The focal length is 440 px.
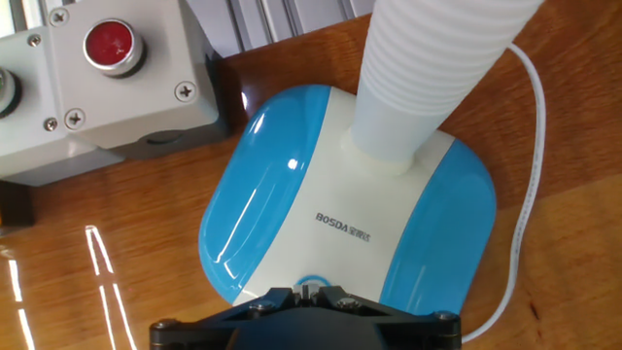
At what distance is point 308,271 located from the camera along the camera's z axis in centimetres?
26.4

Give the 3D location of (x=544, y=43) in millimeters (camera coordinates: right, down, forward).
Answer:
(164, -91, 315)

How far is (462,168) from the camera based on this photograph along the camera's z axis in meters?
0.277

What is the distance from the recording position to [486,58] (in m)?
0.118

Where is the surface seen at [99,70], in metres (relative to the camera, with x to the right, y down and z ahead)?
(-0.109, -0.051, 0.224)

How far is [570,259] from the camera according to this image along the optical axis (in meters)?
0.292

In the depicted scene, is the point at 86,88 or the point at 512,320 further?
the point at 512,320

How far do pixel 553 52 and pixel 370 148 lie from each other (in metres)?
0.178

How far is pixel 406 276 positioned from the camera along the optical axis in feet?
0.864

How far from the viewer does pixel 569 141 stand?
30.3cm

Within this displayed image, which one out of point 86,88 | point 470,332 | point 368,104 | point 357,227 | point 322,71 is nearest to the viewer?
point 368,104

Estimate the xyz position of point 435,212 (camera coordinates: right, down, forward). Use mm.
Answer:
(74, 25, 269)

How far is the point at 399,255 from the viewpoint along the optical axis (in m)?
0.263

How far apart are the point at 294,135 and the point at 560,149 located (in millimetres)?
183

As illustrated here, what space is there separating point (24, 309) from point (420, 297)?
26.2cm

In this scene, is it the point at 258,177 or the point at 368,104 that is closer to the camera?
the point at 368,104

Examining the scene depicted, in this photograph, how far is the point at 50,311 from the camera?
0.974 ft

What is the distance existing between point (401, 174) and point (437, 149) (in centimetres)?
3.0

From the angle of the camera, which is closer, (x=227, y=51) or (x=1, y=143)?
(x=1, y=143)

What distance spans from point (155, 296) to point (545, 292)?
0.849 ft

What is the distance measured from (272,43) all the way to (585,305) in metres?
0.278

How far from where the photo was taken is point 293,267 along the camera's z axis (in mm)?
265

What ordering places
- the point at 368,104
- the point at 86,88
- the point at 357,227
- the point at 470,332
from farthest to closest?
the point at 470,332 > the point at 357,227 > the point at 86,88 > the point at 368,104
